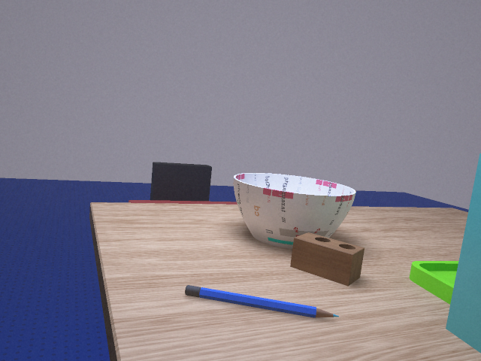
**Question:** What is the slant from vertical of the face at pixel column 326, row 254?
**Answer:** 0 deg

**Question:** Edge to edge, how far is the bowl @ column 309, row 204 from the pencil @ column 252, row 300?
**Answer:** 6 inches

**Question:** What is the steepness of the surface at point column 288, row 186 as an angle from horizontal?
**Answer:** 77 deg

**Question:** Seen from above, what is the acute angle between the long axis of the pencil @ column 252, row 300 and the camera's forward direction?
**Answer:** 81 deg

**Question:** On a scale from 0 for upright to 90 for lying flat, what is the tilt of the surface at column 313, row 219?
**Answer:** 20 deg

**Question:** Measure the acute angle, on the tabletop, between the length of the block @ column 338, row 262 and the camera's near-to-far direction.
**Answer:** 55 deg

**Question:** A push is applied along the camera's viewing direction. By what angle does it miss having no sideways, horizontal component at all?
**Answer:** 82 deg

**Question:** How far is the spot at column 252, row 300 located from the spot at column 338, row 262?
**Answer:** 5 inches

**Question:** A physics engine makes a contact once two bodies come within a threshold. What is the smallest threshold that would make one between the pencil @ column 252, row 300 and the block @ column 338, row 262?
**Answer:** 3 inches

